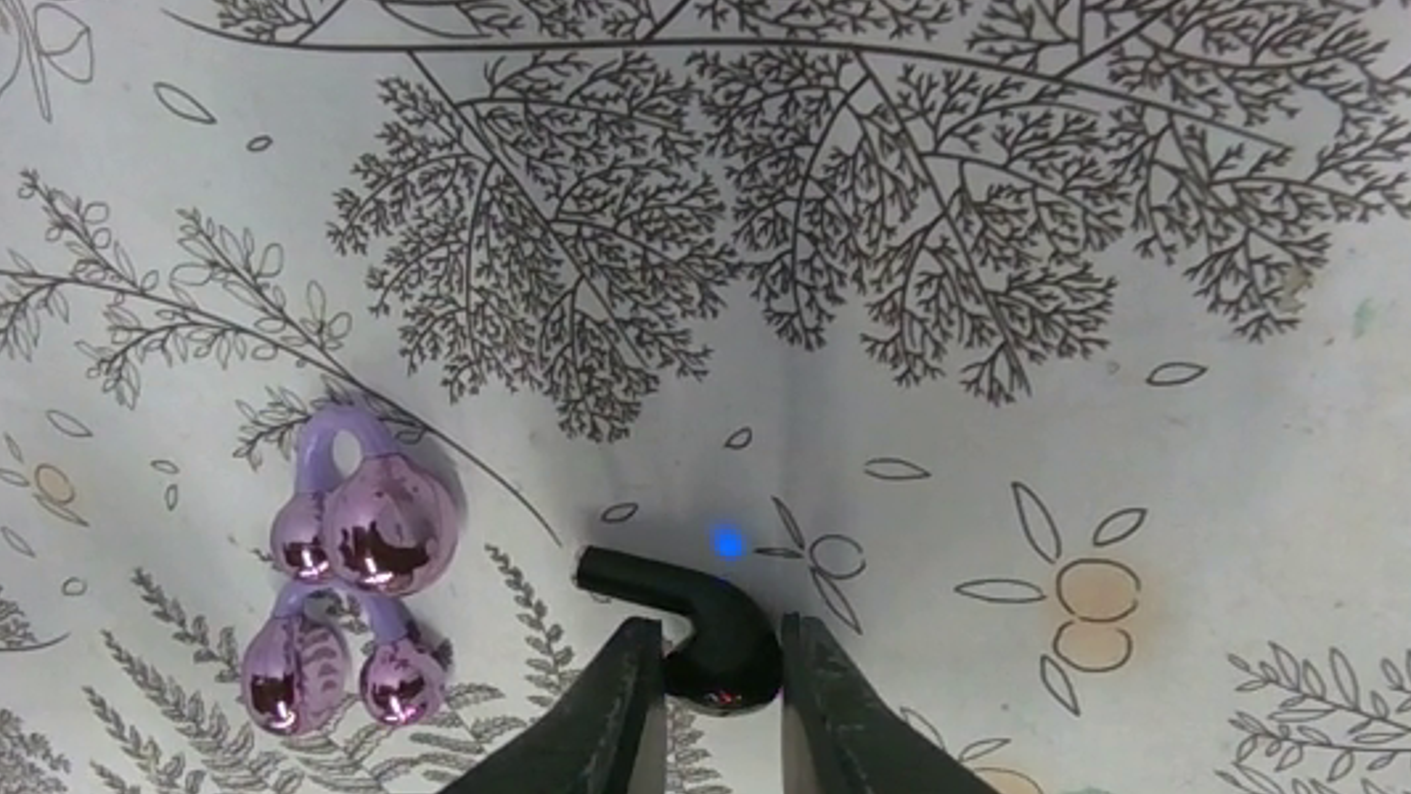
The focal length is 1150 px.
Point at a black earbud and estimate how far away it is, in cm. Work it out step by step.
Location: (724, 665)
Endpoints: (636, 555), (761, 706)
Apparent size = sqrt((761 - 636)^2 + (706 - 555)^2) = 196 px
Physical size: about 2.6 cm
Depth = focal length * physical size / apparent size = 1150 * 2.6 / 196 = 15.3 cm
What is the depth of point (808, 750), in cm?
10.6
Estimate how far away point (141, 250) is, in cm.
15.7
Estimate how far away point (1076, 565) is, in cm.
13.5
